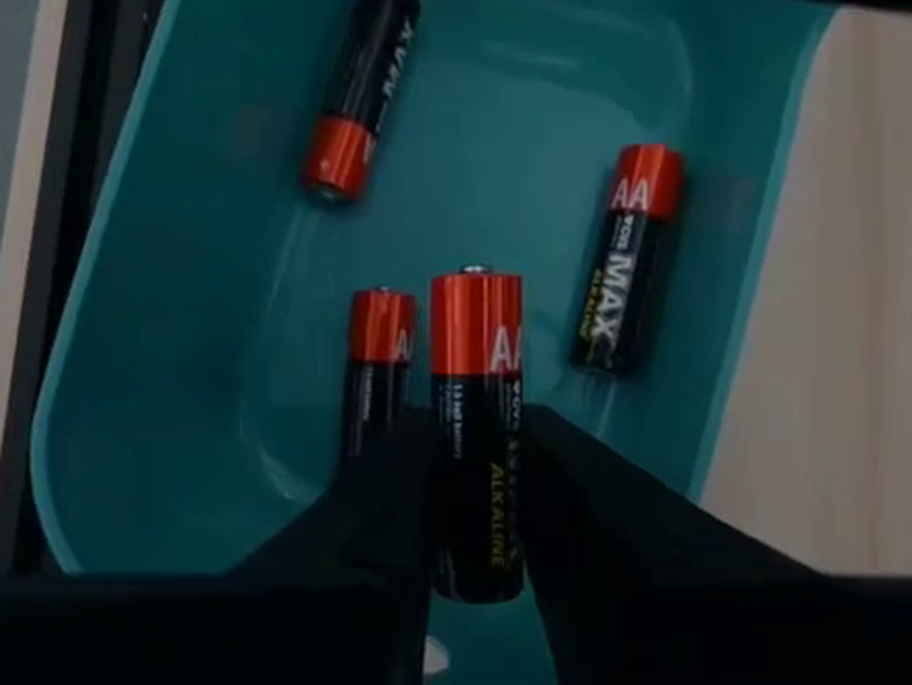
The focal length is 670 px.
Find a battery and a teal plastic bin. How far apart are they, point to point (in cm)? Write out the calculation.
Battery: at (388, 11), depth ≈ 13.7 cm
Teal plastic bin: at (589, 52), depth ≈ 14.3 cm
Offset across the image ≈ 4.4 cm
Depth offset = 14.3 - 13.7 = 0.6 cm
Distance = √(offset across the image² + depth offset²) = √(4.4² + 0.6²) = 4.4 cm
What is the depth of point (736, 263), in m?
0.107
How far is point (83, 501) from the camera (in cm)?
9.1
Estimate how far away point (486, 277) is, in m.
0.094
